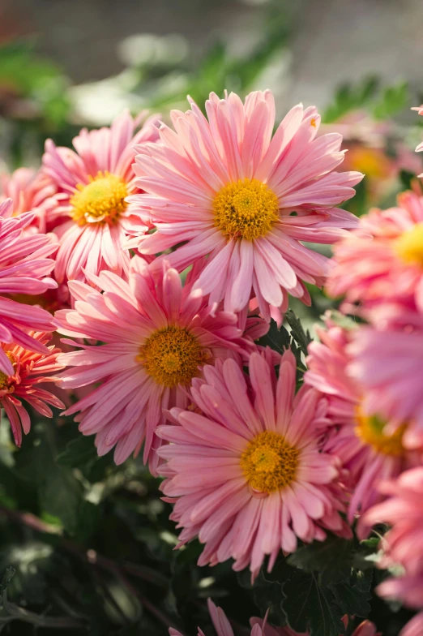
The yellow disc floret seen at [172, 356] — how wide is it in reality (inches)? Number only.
0.7
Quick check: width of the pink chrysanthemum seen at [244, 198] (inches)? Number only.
2.3
